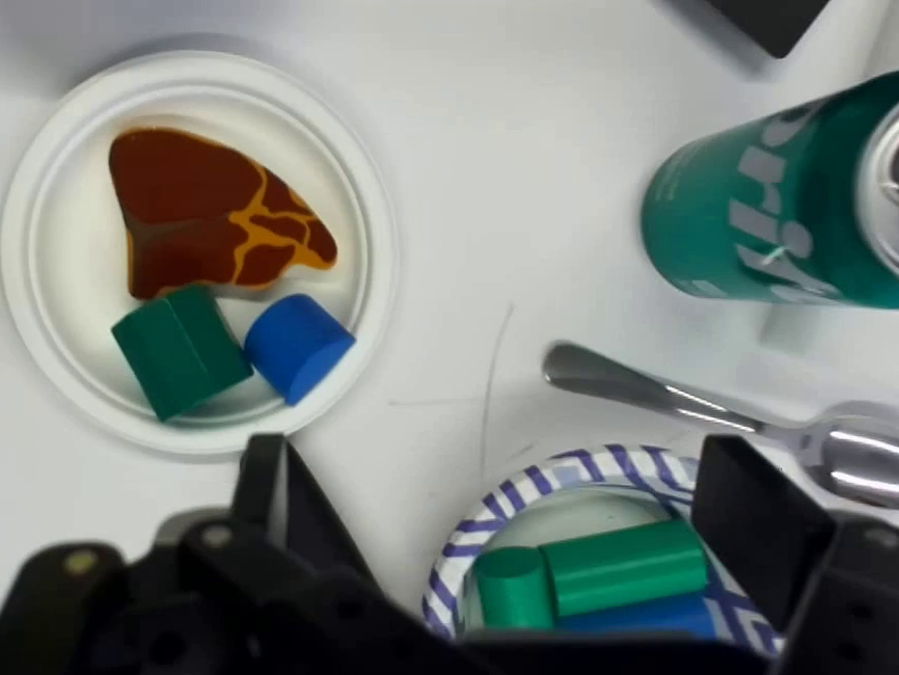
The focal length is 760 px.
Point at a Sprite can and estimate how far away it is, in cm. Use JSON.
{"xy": [807, 196], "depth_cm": 21.6}
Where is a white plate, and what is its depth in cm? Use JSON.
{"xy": [74, 260], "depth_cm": 29.6}
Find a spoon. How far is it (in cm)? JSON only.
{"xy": [870, 457], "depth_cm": 31.6}
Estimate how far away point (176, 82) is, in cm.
28.1
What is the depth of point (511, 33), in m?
0.297
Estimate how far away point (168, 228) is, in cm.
28.7
